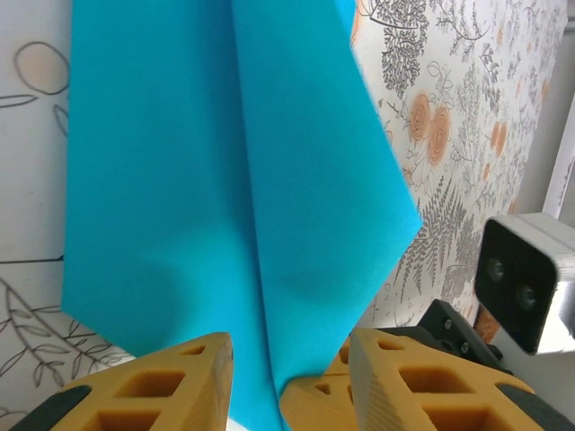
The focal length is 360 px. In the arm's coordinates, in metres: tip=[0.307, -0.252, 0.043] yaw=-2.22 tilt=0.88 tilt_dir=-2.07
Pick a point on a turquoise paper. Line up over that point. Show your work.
Turquoise paper: pixel (240, 206)
Going straight down, the gripper lands at: (220, 308)
Gap right in the picture ≈ 0.010 m
Gap up in the picture ≈ 0.031 m
Picture right, in the arm's axes = (cos(yaw), sin(yaw)) = (cos(-2.22), sin(-2.22)) = (-0.605, -0.797)
Picture up, in the arm's axes = (-sin(yaw), cos(yaw)) = (0.797, -0.605)
Move = gap right × picture right + gap up × picture up = 0.010 × (-0.605, -0.797) + 0.031 × (0.797, -0.605) = (0.019, -0.027) m
Target = tip + move = (0.307, -0.252) + (0.019, -0.027) = (0.326, -0.279) m
Length of the move = √(0.019² + (-0.027)²) = 0.033 m
Already lined up (within 0.02 m)? 0.033 ≥ 0.02, so no
